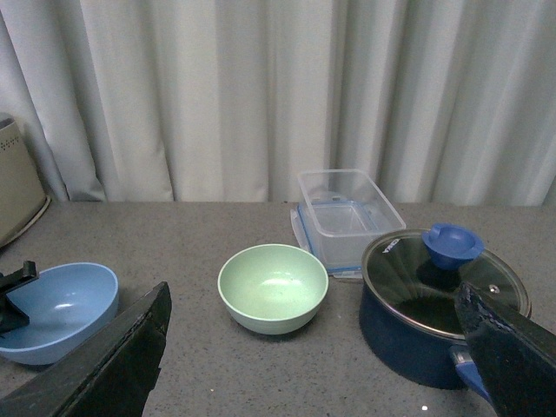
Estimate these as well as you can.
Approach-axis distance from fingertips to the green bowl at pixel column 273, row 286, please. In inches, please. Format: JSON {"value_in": 11.5}
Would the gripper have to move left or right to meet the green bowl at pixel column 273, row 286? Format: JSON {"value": "left"}
